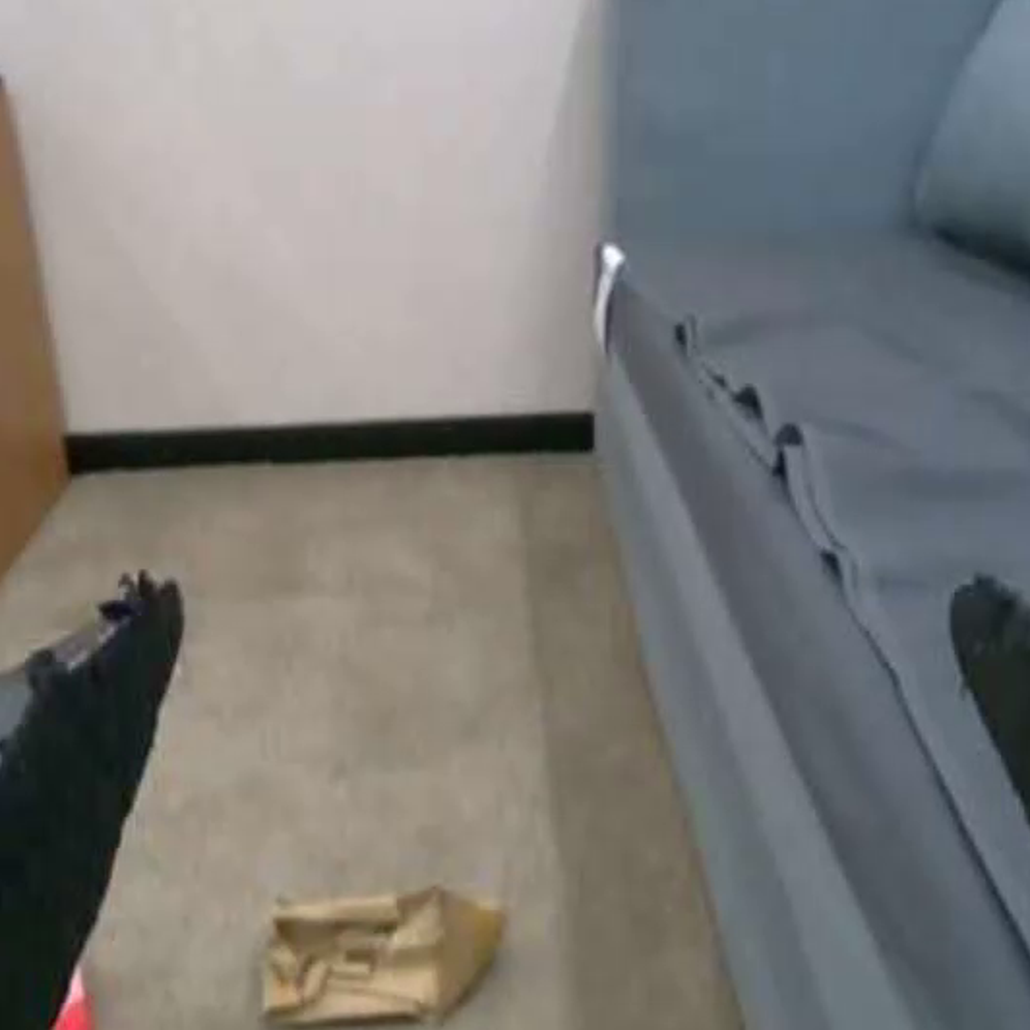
Question: The paper at pixel (357, 957) length?
Answer: About 17.5 centimeters

Question: The paper at pixel (357, 957) — depth?
Answer: About 69.9 centimeters

